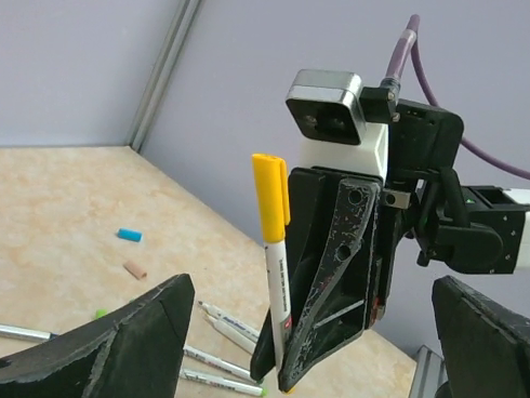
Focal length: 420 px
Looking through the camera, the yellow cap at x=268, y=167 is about 7 inches away.
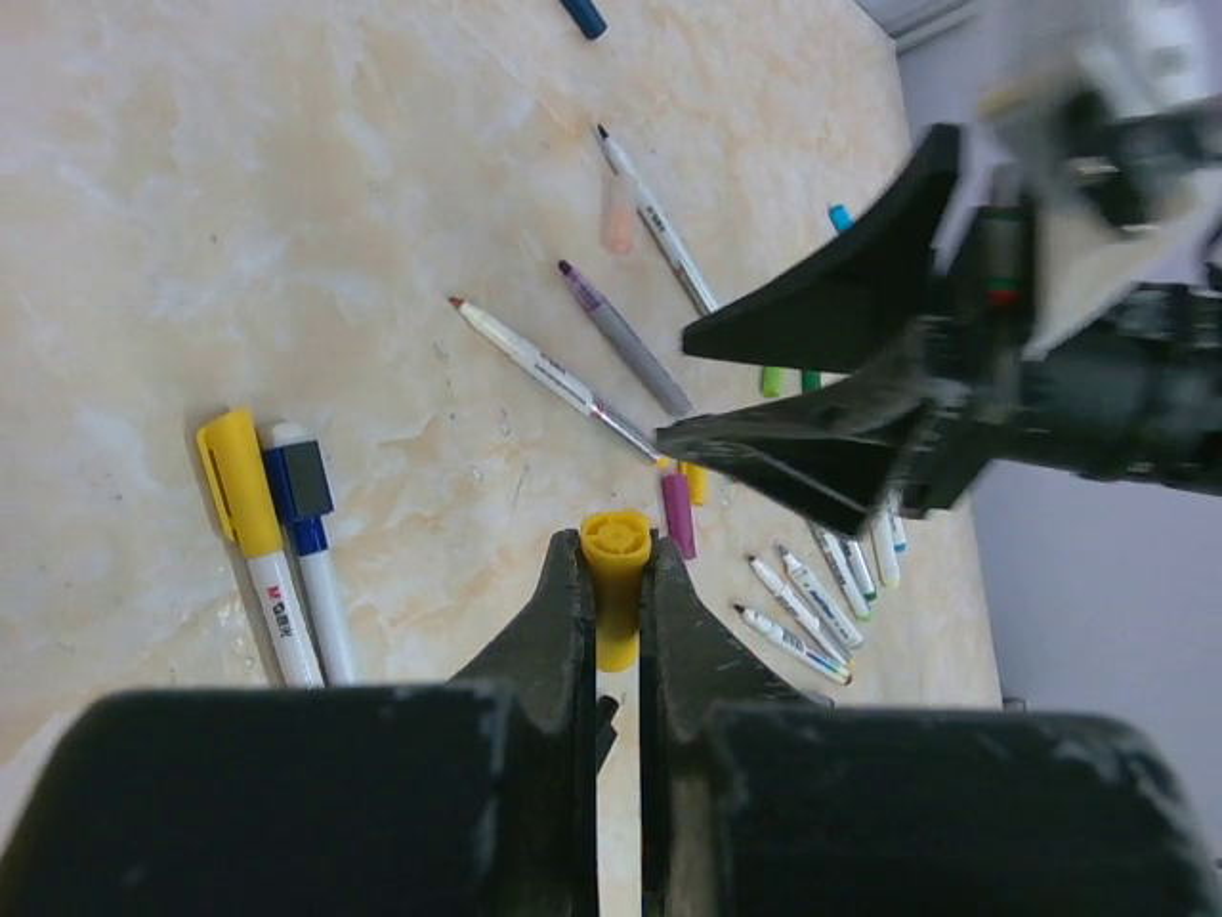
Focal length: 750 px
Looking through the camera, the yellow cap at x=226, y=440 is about 8 inches away.
